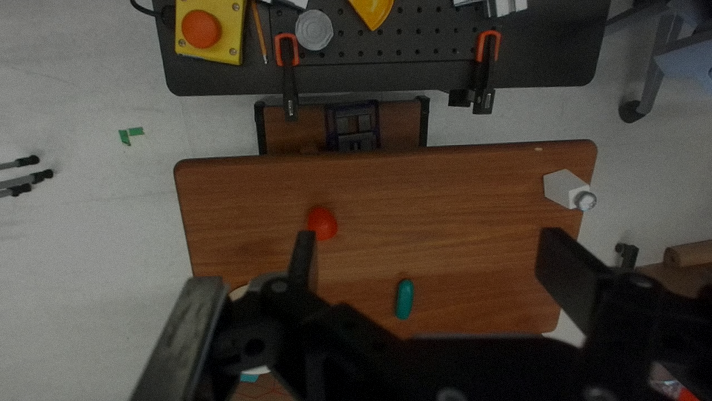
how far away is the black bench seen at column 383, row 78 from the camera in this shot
Its depth is about 575 mm.
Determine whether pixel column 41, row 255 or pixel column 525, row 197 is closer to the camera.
Pixel column 525, row 197, it seems.
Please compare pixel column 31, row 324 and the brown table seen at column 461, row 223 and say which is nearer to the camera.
The brown table seen at column 461, row 223 is in front.
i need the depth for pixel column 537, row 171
Estimated at 617 mm.
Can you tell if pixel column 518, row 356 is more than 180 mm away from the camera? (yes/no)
no
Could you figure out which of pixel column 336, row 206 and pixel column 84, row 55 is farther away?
Pixel column 84, row 55, I'd say.
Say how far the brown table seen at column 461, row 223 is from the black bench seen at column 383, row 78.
That's roughly 247 mm.
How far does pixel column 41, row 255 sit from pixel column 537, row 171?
Roughly 1482 mm.
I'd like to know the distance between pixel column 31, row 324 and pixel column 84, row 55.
It's about 955 mm.
